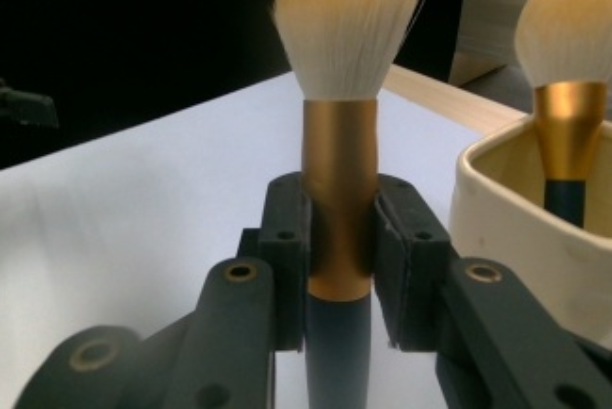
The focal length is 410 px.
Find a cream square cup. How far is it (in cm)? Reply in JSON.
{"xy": [601, 270], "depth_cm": 14.3}
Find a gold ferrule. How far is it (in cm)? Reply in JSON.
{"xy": [338, 147], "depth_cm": 7.8}
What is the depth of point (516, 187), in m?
0.228
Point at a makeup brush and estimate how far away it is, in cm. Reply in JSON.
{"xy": [577, 21], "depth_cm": 17.9}
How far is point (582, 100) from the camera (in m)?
0.184
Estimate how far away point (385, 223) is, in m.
0.082
